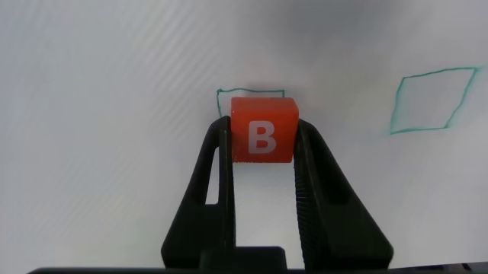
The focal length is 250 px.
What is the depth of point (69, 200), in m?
0.19
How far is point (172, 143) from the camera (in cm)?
16.4
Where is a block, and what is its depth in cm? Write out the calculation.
Pixel: (263, 116)
Edges: (231, 130), (296, 130)
Apparent span = 296 − 231 = 65 px
Physical span ≈ 3.1 cm
Depth = focal length × physical span ÷ apparent span = 250 × 3.1 ÷ 65 = 11.9 cm
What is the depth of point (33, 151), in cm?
16.5
